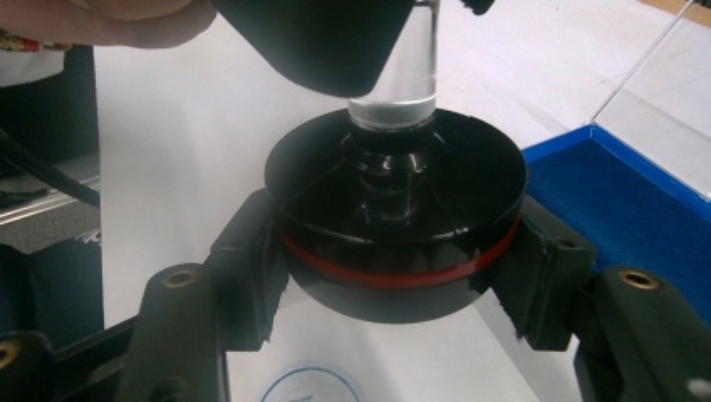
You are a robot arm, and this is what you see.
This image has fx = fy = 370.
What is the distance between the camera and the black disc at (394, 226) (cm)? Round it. approx. 7 cm
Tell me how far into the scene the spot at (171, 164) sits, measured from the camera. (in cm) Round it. approx. 22 cm
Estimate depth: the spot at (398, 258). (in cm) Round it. approx. 7 cm
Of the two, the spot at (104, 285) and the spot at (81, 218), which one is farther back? the spot at (81, 218)
